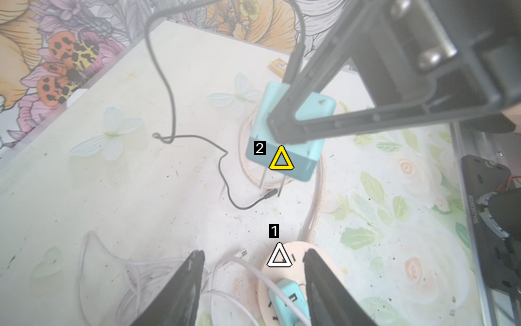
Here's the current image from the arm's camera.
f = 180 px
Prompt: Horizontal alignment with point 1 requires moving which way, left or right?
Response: Right.

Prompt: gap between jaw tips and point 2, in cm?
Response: 5.3 centimetres in a straight line.

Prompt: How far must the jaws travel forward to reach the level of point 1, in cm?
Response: Around 8.8 centimetres to go.

